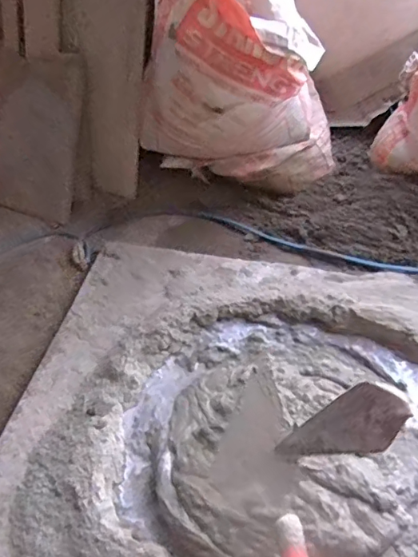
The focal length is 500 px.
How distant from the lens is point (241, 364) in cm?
81.0

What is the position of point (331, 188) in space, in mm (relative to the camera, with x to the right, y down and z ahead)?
(254, -188, 1018)

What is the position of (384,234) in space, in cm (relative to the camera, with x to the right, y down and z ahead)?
(32.9, -8.2, 91.9)

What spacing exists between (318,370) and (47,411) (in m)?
0.433

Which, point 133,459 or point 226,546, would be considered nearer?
point 226,546

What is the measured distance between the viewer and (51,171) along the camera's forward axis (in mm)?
1081

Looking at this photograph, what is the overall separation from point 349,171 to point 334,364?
463mm

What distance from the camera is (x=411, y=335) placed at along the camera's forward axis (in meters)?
0.765

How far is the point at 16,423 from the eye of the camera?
32.24 inches

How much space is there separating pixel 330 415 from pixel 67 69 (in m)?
0.841

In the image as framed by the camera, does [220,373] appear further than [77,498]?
Yes

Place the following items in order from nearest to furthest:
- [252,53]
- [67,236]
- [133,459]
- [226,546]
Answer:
[226,546]
[133,459]
[252,53]
[67,236]

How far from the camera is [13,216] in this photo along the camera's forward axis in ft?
3.651

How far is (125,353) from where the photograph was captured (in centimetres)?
82.0

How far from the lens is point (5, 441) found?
2.641 ft

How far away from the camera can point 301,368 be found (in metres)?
0.787

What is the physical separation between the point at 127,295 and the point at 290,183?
401mm

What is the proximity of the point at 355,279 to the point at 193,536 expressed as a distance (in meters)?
0.492

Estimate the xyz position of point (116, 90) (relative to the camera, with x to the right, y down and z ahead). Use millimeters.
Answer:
(-187, -381, 1010)

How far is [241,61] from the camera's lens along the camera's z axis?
0.832 metres

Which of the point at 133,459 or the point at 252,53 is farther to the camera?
the point at 252,53

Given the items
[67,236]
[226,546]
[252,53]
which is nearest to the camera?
[226,546]

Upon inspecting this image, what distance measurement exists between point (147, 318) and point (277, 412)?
378 mm
